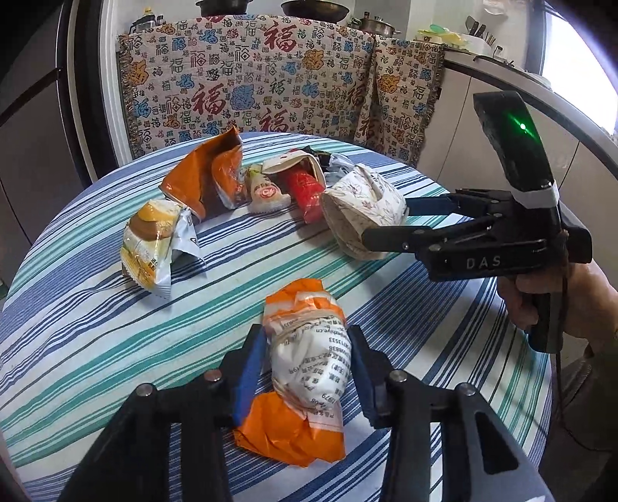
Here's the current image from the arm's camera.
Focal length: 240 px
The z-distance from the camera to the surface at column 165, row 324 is 14 cm.
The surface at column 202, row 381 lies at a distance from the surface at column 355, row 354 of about 6 cm.
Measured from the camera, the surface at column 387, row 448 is 10 cm away.
